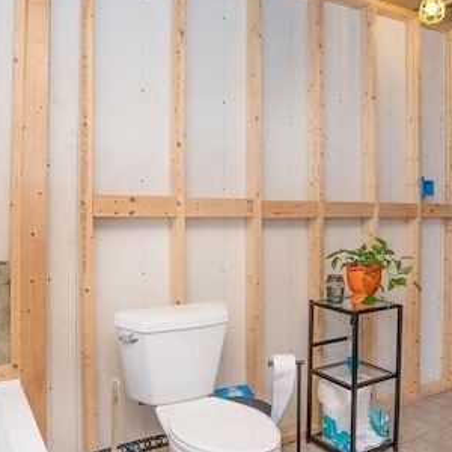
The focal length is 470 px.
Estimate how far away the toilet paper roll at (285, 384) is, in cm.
214.8
